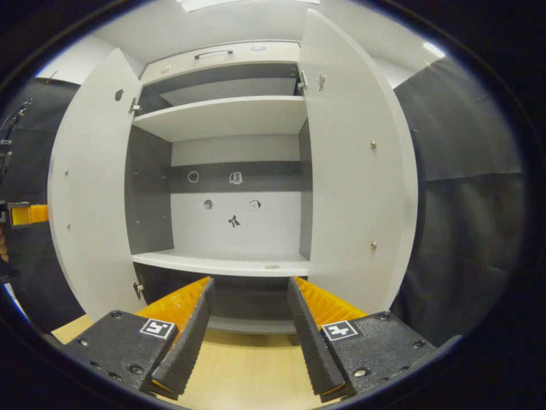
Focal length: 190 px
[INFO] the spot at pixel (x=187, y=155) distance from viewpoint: 621 millimeters.
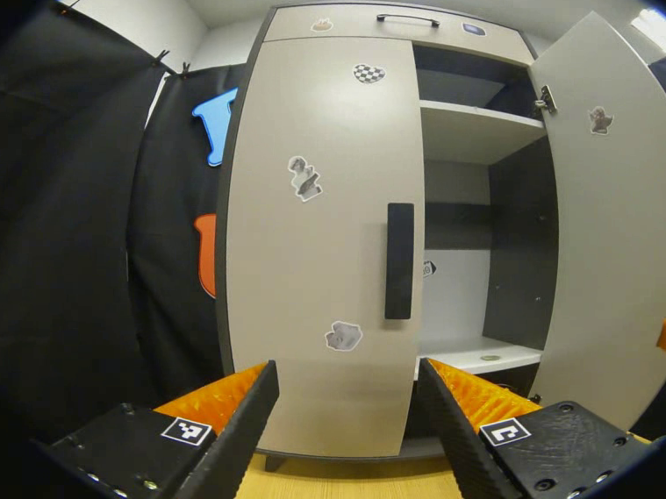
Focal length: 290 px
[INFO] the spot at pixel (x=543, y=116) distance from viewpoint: 306 millimeters.
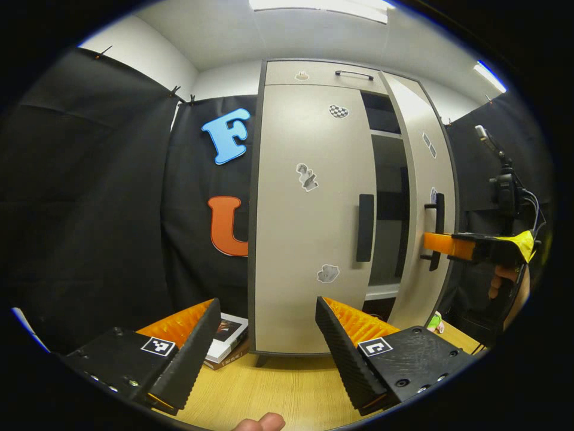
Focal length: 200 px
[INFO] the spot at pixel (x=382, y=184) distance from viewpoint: 625 millimeters.
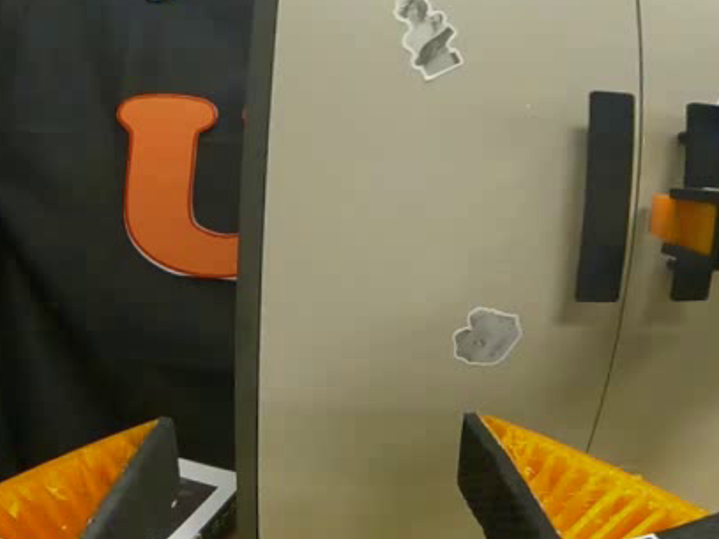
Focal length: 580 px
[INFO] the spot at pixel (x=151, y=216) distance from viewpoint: 739 millimeters.
